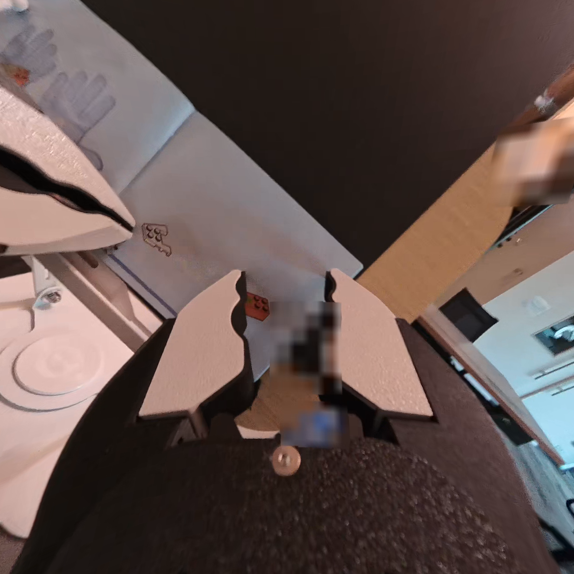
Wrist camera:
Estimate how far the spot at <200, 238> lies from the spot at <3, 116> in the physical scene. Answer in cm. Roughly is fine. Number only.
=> 8
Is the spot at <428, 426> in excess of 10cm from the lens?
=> no
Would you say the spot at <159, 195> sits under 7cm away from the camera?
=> no
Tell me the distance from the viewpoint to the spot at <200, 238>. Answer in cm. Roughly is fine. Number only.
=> 14
